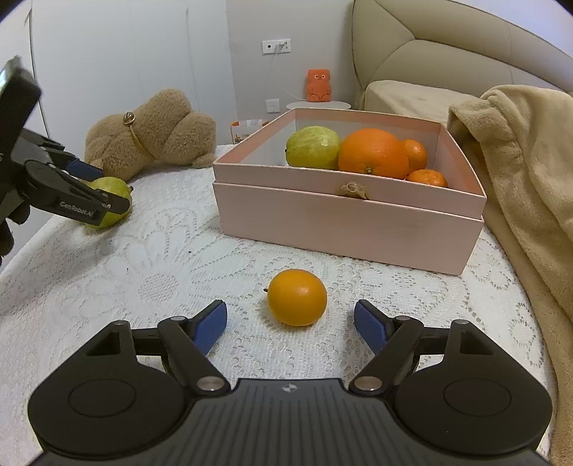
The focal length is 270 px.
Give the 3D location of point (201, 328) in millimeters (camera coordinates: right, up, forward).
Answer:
(-39, -37, 107)

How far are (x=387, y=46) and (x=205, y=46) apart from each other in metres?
0.907

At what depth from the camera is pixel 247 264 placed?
0.201 meters

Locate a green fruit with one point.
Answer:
(313, 147)

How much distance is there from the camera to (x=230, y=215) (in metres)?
0.213

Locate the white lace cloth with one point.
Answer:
(143, 287)

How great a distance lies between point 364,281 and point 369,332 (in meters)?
0.070

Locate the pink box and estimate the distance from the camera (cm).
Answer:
(344,229), 18.5 cm

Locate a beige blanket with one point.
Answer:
(519, 179)

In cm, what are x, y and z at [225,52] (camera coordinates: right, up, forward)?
(-38.2, 111.1, 123.8)

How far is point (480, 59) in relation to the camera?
34.81 inches

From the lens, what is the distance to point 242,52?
4.219 ft

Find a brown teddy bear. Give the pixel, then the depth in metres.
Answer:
(154, 133), 0.306 metres

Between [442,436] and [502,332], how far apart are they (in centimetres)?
15.2

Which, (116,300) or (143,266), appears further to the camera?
(143,266)

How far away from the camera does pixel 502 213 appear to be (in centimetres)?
19.8

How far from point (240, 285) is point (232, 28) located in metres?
1.672

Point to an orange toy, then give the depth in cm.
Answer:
[318, 86], 132.3 cm

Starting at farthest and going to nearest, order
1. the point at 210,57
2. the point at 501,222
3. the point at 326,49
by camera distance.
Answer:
the point at 326,49 → the point at 210,57 → the point at 501,222

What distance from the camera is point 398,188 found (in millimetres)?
154

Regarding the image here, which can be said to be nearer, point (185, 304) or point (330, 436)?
point (330, 436)

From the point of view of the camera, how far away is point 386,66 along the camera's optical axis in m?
1.046

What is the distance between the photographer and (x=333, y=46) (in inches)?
47.00
